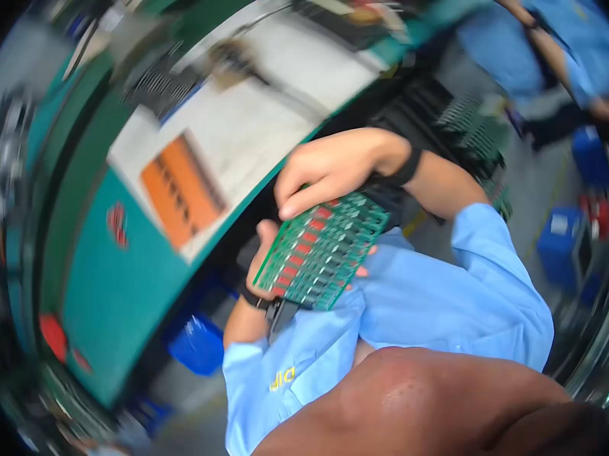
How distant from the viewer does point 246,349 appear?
35.2cm

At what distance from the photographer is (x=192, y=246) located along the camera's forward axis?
1.210 ft

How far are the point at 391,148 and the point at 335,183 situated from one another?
2.90 inches

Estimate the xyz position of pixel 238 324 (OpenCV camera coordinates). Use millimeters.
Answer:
(-117, 170, 375)

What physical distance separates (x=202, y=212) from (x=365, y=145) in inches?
10.73

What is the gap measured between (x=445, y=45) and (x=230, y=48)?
2.583 ft

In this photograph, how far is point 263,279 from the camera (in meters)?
0.293

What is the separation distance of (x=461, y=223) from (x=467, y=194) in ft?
0.145

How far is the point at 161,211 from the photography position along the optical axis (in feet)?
1.181

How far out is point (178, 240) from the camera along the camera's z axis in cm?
36.5

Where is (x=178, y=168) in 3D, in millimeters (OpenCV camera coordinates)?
(-217, -101, 351)

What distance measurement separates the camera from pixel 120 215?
14.21 inches

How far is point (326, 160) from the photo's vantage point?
0.742 feet

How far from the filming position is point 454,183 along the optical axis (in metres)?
0.269

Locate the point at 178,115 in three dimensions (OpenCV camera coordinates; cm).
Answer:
(-22.9, -20.3, 34.3)

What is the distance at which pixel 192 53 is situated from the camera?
0.323m

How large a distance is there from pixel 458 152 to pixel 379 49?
422 mm

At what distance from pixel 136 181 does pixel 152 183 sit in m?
0.042
